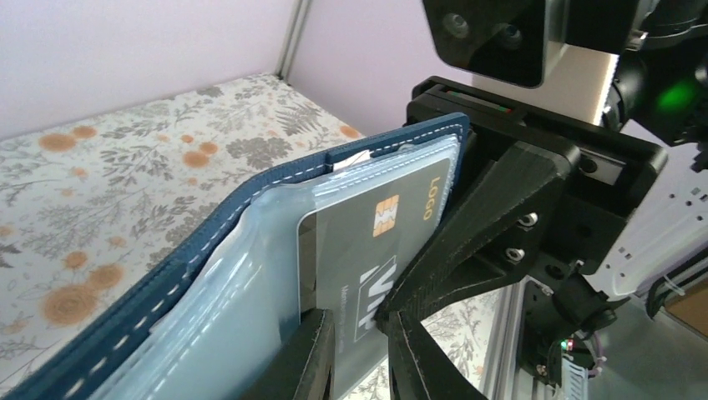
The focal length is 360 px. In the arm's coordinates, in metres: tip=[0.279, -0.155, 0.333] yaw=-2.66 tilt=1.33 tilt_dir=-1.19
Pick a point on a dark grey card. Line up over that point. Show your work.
Dark grey card: pixel (365, 235)
Going straight down, the gripper lands at: (337, 362)
Error right in the picture: about -0.006 m (measured parallel to the ground, though from here the point appears right of the landing spot)
Error up in the picture: about 0.016 m
Picture right, in the arm's axes = (cos(yaw), sin(yaw)) = (cos(-2.66), sin(-2.66)) = (-0.886, -0.463)
Picture up, in the arm's axes = (-sin(yaw), cos(yaw)) = (0.463, -0.886)
Move = error right * picture right + error up * picture up = -0.006 * (-0.886, -0.463) + 0.016 * (0.463, -0.886) = (0.013, -0.011) m
Target = tip + move = (0.279, -0.155) + (0.013, -0.011) = (0.292, -0.166) m
Length of the move = sqrt(0.013^2 + (-0.011)^2) = 0.017 m
Already lined up (within 0.02 m)? 0.017 < 0.02, so yes
